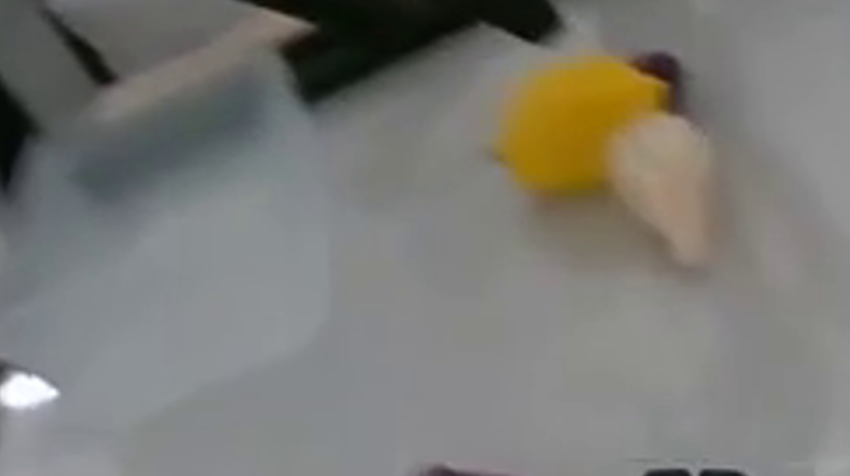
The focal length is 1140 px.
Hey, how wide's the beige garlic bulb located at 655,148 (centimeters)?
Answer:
~3.5 centimeters
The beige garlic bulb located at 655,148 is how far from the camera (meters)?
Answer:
~0.407 meters
